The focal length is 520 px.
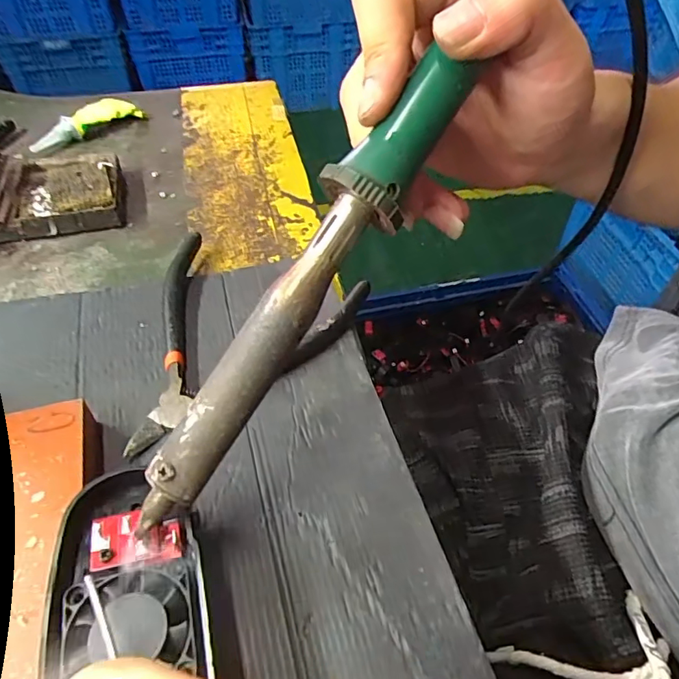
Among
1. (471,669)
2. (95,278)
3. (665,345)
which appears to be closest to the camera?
(471,669)

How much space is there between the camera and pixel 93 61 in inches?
63.54

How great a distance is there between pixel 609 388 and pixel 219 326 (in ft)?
0.829

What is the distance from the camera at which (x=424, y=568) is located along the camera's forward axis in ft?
0.693

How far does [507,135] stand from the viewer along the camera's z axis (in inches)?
8.51

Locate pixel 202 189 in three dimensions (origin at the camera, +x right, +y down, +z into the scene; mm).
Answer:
(-103, -112, 390)

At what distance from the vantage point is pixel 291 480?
0.783ft

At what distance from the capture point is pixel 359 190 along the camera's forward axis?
17.3cm

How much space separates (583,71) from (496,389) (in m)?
0.235

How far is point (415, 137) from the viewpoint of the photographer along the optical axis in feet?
0.593

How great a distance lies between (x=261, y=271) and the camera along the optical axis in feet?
1.073

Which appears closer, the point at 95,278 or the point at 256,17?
the point at 95,278

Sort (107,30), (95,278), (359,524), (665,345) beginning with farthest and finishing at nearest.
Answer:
1. (107,30)
2. (665,345)
3. (95,278)
4. (359,524)

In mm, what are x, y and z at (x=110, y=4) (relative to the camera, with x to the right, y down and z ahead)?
(-661, -964, 1495)

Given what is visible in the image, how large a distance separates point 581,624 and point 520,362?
185mm

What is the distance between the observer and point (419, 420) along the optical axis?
0.365 metres

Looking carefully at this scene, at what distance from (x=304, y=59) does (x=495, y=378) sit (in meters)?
1.707

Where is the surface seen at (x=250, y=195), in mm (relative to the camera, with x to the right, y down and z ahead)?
(-66, -107, 385)

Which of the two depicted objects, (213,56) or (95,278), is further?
(213,56)

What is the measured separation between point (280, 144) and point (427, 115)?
27.3cm

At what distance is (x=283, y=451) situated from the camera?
0.247 m

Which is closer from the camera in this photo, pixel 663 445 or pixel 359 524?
pixel 359 524

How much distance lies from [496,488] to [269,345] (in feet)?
0.719
